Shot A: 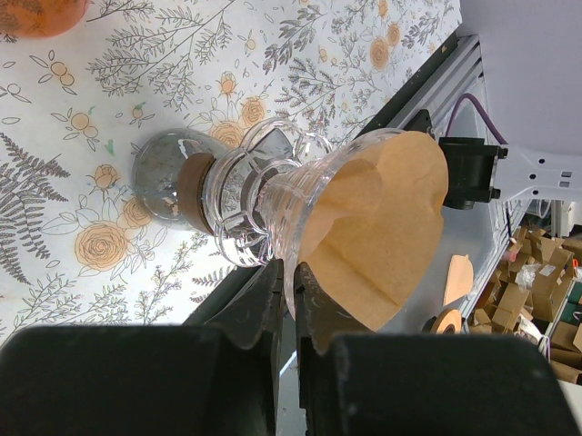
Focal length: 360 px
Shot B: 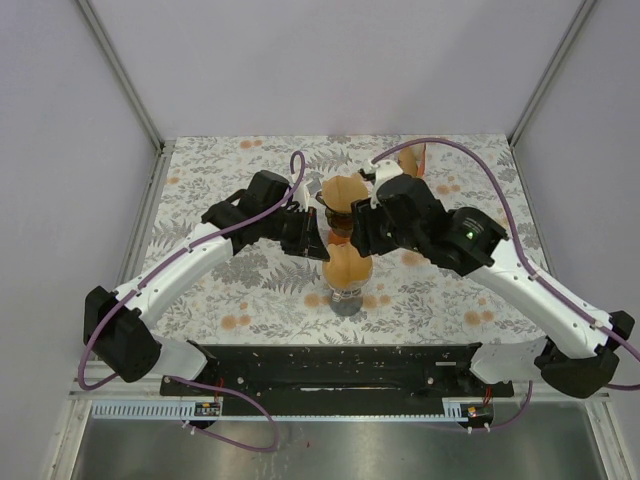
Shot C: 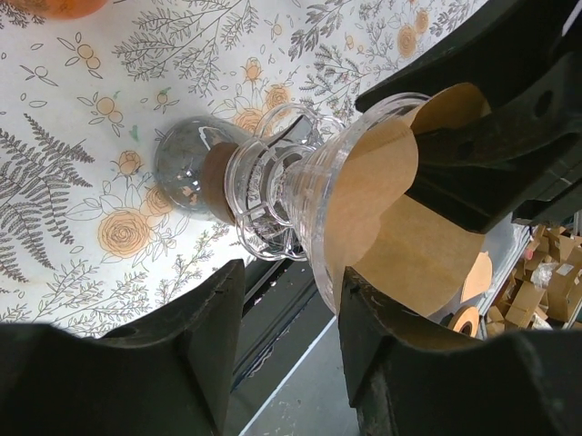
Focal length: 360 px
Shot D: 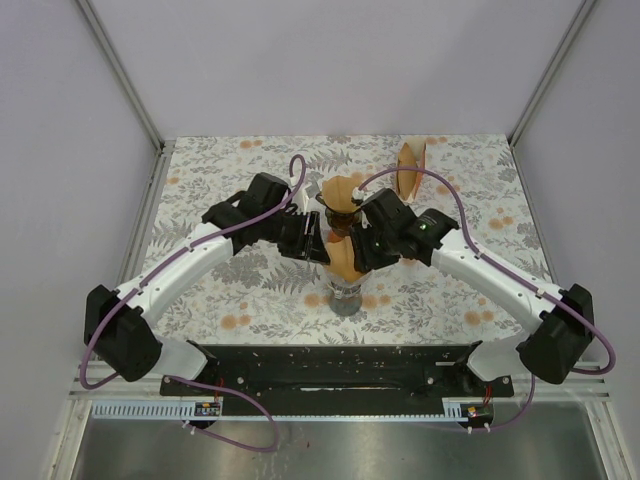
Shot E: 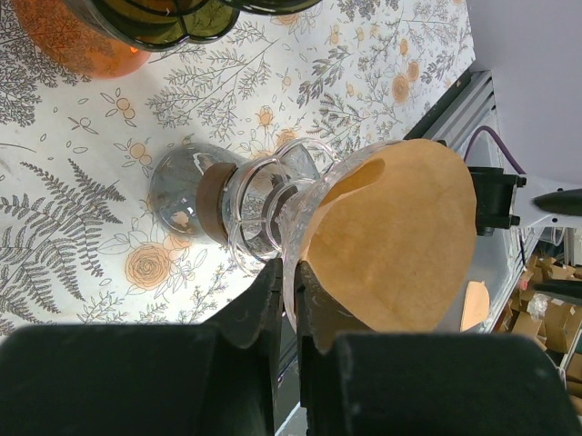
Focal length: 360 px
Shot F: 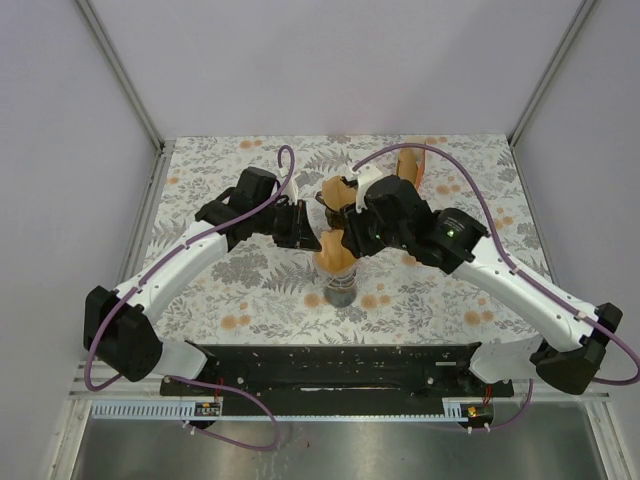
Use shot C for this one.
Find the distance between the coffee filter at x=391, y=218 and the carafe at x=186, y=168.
Around 17.8 cm.
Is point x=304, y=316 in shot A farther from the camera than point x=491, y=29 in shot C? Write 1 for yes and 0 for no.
0
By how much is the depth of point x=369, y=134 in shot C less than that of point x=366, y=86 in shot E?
31.9 cm.
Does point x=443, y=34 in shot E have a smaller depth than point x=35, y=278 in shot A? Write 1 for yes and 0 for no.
0
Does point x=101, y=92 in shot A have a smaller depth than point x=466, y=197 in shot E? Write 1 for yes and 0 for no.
0
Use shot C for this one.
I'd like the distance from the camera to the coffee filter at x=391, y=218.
Around 17.0 cm.
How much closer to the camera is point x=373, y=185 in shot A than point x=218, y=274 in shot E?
19.6 cm.
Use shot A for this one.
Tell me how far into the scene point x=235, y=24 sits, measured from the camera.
Around 32.9 cm.
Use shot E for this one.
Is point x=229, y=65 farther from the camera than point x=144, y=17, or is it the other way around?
Point x=229, y=65.
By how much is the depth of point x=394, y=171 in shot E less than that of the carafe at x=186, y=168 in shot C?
11.5 cm.
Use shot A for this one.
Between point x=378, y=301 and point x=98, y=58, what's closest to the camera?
Point x=378, y=301.
